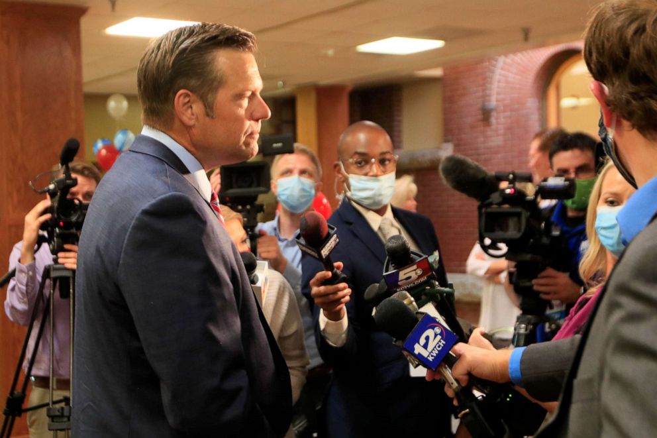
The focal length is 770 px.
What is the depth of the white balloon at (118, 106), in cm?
942.2
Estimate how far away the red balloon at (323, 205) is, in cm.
403.1
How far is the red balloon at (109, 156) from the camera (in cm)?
634.8
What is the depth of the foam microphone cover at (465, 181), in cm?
270.3
